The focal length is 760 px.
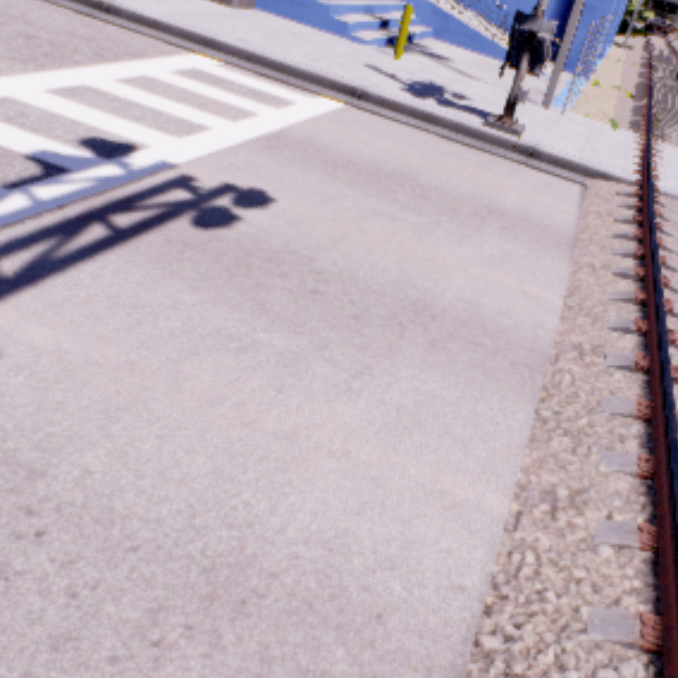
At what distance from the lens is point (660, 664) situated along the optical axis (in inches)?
143

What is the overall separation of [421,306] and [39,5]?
10999mm

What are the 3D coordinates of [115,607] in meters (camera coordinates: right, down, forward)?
(-0.98, 1.23, 3.74)

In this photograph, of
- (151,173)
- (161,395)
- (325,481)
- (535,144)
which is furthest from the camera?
(535,144)

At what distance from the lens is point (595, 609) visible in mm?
3943

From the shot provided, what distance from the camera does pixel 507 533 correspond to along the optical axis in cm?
451

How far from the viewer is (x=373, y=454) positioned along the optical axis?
5058mm

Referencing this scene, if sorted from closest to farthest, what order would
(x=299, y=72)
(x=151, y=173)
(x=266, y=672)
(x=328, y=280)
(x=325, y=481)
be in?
(x=266, y=672), (x=325, y=481), (x=328, y=280), (x=151, y=173), (x=299, y=72)

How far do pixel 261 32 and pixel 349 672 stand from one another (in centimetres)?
1514

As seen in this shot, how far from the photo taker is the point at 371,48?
1820 cm

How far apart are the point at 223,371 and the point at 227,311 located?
884mm

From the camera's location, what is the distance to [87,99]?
10467 millimetres

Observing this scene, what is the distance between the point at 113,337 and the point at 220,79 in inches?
334

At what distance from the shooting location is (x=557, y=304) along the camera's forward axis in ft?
25.9

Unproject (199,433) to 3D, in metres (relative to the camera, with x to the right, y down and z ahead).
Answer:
(-0.81, 0.58, 4.94)

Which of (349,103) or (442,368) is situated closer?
(442,368)

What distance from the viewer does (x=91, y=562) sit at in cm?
395

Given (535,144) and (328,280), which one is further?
(535,144)

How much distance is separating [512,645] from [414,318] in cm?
362

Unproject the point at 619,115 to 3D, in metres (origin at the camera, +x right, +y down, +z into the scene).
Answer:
(7.74, -6.13, 19.91)

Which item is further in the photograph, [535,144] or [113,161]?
[535,144]

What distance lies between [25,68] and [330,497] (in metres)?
8.80

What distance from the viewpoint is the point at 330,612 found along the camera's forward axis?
3880 mm
